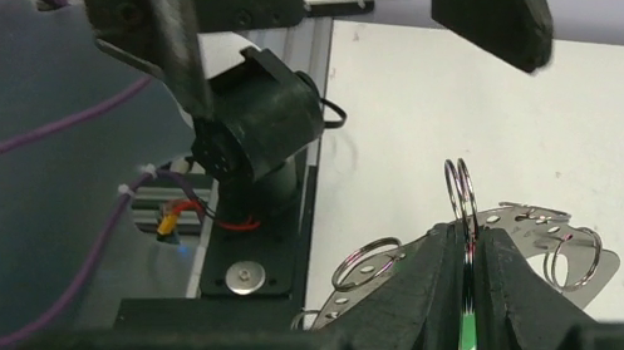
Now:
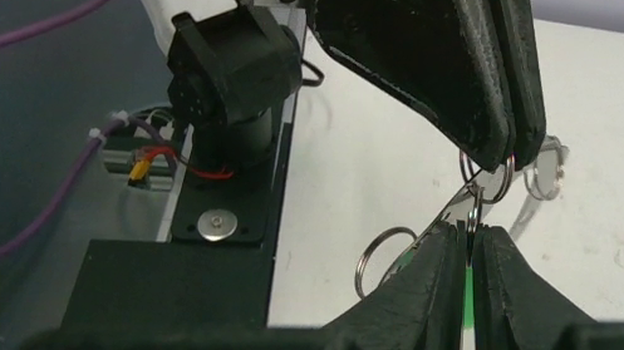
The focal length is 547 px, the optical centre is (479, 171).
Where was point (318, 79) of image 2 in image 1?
[341, 119]
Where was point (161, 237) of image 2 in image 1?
[190, 293]
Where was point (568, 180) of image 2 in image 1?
[601, 209]
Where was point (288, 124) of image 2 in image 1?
[312, 168]
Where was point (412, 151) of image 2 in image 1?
[439, 188]
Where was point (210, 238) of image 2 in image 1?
[239, 292]
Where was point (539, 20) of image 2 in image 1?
[563, 41]
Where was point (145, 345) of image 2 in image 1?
on the gripper
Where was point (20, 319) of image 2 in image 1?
out of view
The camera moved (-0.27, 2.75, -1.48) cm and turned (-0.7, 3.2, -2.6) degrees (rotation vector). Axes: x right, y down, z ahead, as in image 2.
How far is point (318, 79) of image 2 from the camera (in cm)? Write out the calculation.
Match in image 1: (341, 119)
Lens distortion: small
Without the rotation = (341, 119) rotated by (0.7, -3.2, 2.6) degrees = (311, 104)
Shift in y = 104 - 79 = 25 px
Pixels from centre = 104 - 171 = -67 px
Depth = (focal length * move down - pixels from centre * move ahead) / shift = (547 * 2.75 - (-67) * (-1.48)) / 25 = (1504.25 - 99.16) / 25 = 1405.09 / 25 = 56.2 cm
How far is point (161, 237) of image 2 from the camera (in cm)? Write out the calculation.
Match in image 1: (190, 293)
Lens distortion: small
Without the rotation = (190, 293) rotated by (0.7, -3.2, 2.6) degrees = (145, 276)
Shift in y = 276 - 237 = 39 px
Pixels from centre = 276 - 171 = 105 px
Depth = (focal length * move down - pixels from centre * move ahead) / shift = (547 * 2.75 - 105 * (-1.48)) / 39 = (1504.25 - (-155.4)) / 39 = 1659.65 / 39 = 42.6 cm
